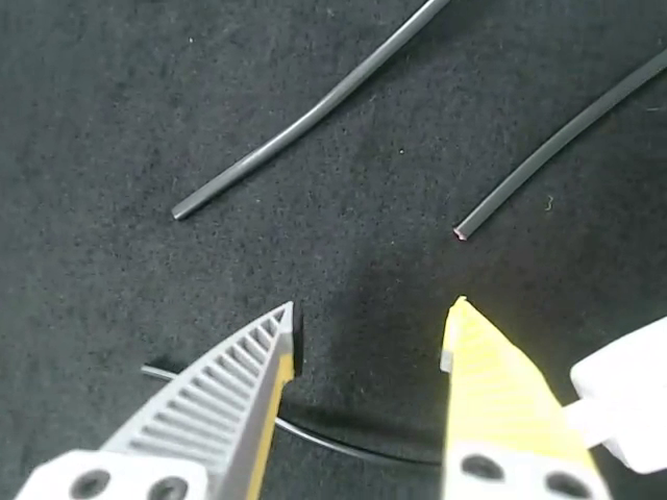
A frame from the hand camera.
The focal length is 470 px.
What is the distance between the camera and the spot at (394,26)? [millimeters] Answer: About 144 millimeters from the camera.
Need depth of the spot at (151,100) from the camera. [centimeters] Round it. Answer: The depth is 15 centimeters.
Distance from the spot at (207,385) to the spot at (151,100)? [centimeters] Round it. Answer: Around 10 centimeters, point to point.
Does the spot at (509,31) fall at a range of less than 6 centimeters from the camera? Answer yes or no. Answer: No
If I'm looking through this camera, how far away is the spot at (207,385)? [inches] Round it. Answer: About 4 inches.
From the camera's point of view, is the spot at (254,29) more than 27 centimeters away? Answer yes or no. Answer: No
